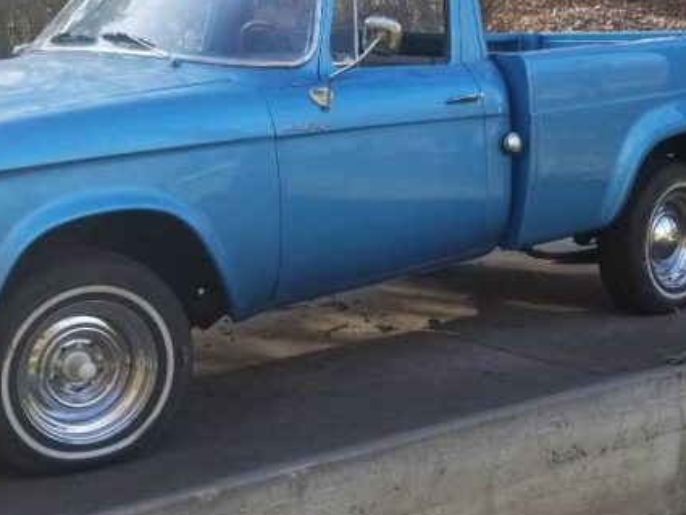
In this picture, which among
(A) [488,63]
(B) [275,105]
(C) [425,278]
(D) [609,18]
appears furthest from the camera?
(D) [609,18]

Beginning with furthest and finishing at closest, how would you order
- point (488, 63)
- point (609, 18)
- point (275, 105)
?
point (609, 18) > point (488, 63) > point (275, 105)

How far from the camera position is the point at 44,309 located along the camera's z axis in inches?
158

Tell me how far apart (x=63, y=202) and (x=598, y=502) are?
2.29 meters

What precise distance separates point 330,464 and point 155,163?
114cm

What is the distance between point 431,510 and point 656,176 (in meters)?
2.42

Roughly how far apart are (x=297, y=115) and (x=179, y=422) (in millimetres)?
1246

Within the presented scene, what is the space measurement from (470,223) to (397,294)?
1.56 m

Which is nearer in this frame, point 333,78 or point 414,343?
point 333,78

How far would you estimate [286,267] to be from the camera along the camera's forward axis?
4.66 m

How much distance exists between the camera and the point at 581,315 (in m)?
6.27

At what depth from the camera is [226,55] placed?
4728 mm

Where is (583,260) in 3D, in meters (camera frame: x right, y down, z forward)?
(1.24, 0.01, 6.44)

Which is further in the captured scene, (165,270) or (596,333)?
(596,333)

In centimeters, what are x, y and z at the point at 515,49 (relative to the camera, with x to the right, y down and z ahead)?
(100, -120, 719)

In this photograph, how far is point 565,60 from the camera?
216 inches

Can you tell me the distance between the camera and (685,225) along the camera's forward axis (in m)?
6.38

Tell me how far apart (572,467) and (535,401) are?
0.28 m

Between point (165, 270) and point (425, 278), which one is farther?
point (425, 278)

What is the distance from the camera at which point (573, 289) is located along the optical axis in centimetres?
677

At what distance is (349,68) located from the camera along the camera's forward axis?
4.81 metres

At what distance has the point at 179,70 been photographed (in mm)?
4637

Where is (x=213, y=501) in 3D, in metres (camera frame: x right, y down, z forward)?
(-0.39, 0.73, 3.82)
